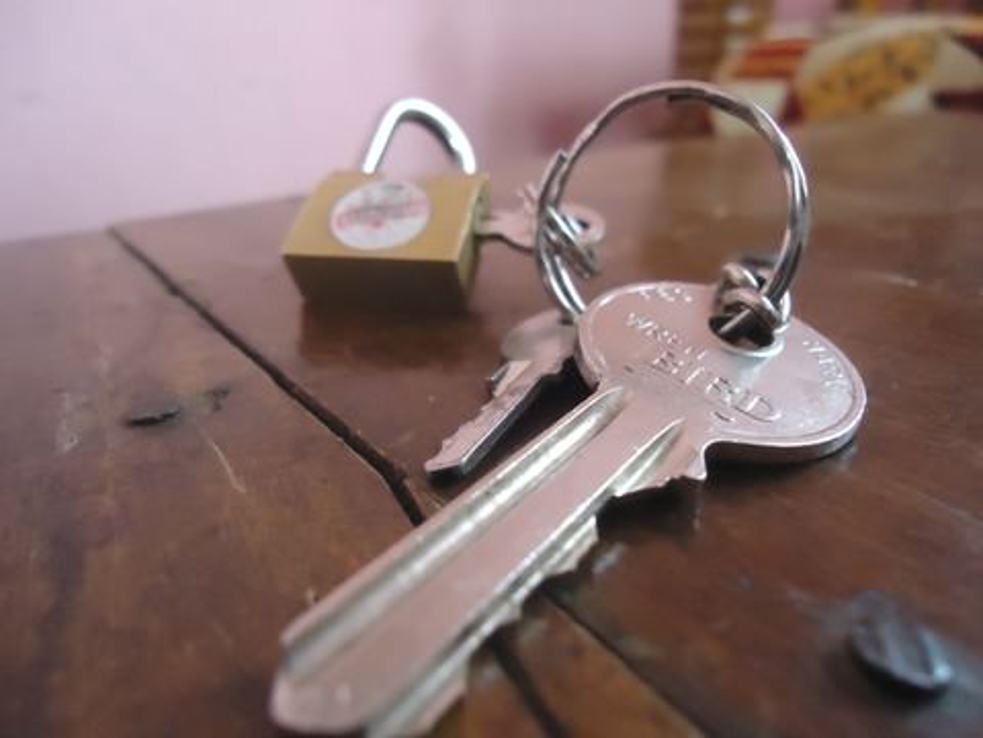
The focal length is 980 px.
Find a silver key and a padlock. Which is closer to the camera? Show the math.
Silver key: at (508, 390), depth ~ 10.2 cm
Padlock: at (392, 226), depth ~ 12.4 cm
Compare the depths: 10.2 < 12.4
Closer to the camera: silver key
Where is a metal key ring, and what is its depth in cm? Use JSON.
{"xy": [734, 107], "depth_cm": 10.2}
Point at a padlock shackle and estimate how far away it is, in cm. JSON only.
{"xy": [426, 121], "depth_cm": 14.5}
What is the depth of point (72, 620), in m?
0.082
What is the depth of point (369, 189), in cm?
13.0
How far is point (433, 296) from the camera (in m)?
0.126
